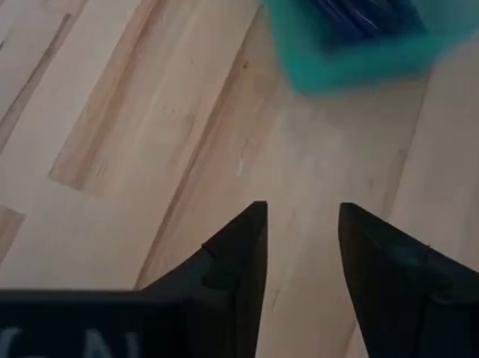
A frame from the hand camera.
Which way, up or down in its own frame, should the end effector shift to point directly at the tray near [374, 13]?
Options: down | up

up

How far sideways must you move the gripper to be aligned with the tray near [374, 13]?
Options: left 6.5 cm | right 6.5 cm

right 6.5 cm

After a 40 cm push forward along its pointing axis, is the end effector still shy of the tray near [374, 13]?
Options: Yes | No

No

